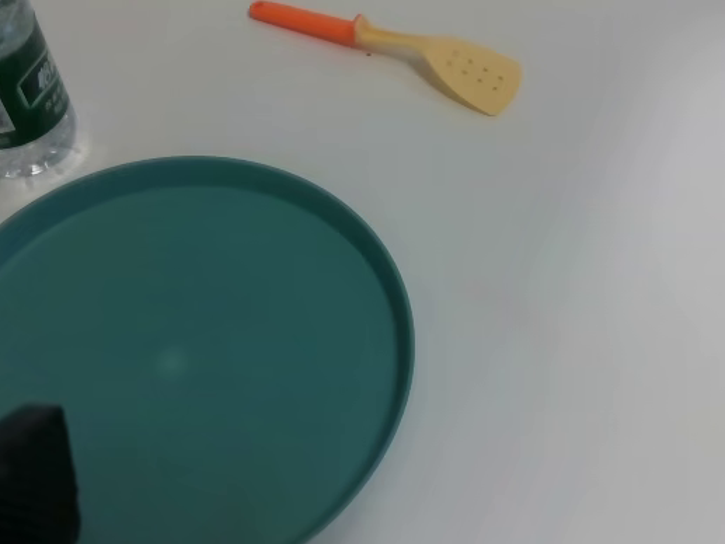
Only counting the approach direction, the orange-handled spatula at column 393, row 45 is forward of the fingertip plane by 444mm.
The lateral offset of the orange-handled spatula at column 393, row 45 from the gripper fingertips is 9mm left.
